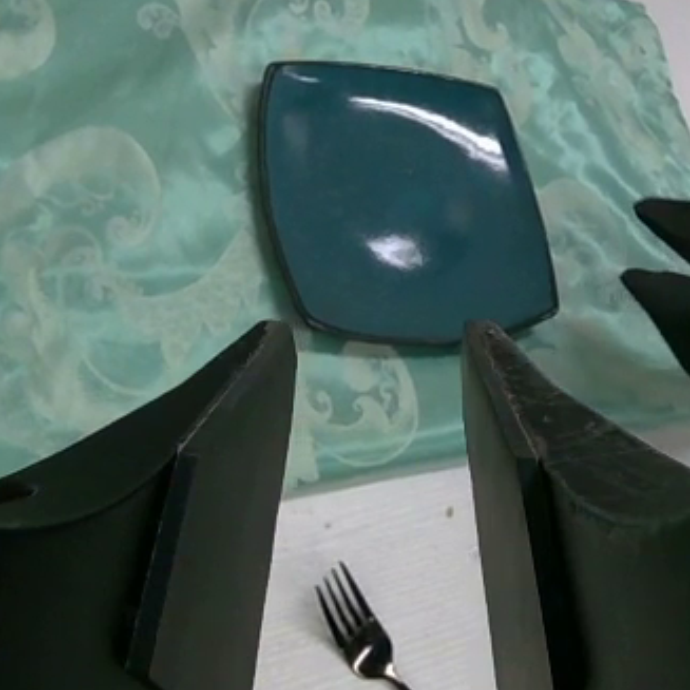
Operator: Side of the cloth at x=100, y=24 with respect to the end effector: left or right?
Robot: left
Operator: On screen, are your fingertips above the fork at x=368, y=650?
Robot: yes
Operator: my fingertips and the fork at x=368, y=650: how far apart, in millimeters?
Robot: ~299 mm
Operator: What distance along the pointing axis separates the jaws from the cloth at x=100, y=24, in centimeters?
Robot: ~31.2 cm
